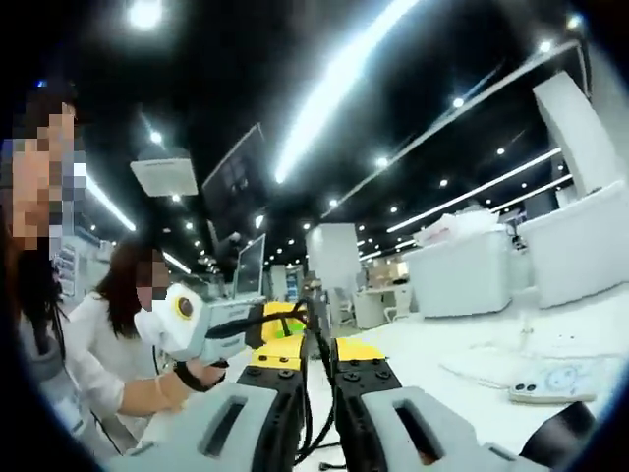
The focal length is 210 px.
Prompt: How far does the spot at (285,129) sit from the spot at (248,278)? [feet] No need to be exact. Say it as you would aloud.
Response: seven feet

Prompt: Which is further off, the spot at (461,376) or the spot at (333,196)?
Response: the spot at (333,196)

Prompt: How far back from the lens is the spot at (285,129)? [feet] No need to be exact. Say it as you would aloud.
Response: eight feet

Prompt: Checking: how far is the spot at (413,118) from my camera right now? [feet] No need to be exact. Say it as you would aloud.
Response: eight feet

